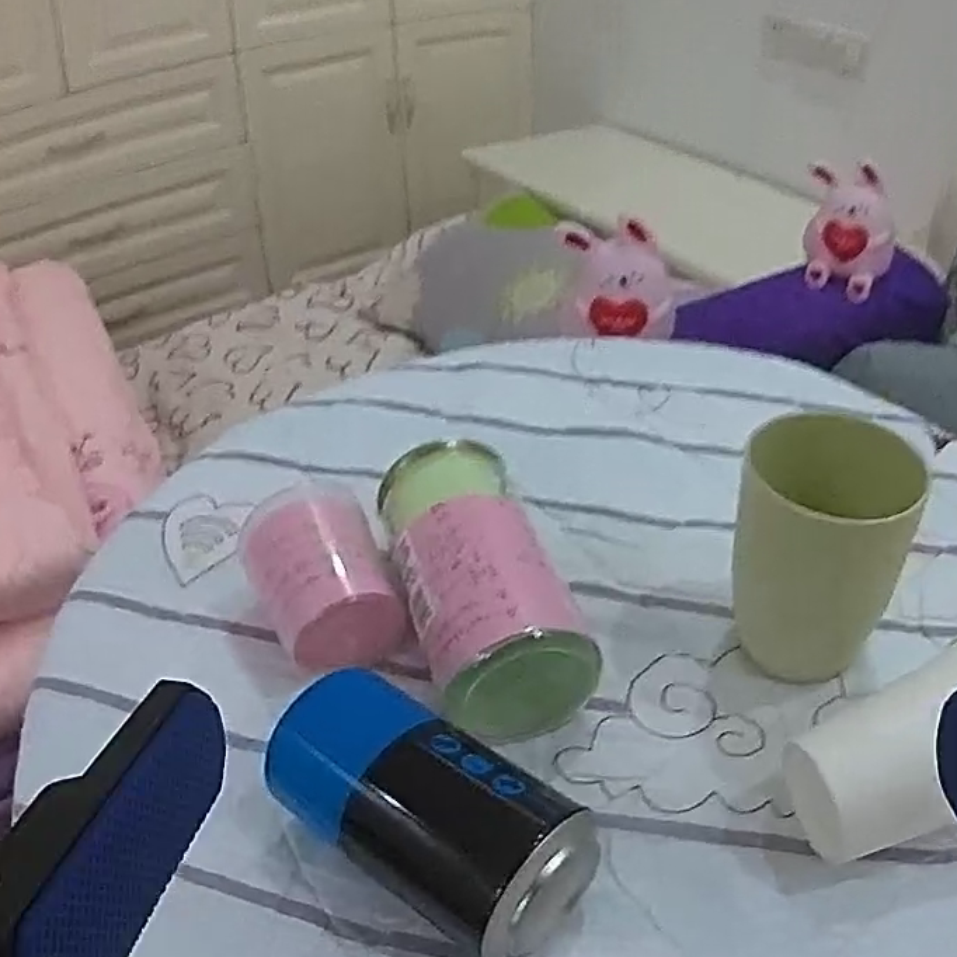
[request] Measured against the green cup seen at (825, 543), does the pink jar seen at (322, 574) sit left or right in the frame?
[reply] left
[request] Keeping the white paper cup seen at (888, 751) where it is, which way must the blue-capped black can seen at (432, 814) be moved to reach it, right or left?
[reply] right
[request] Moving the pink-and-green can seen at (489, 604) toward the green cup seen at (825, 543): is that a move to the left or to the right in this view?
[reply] right
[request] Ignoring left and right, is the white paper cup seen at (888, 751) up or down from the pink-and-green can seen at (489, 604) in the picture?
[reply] down
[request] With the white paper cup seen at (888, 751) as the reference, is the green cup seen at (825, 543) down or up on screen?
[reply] up
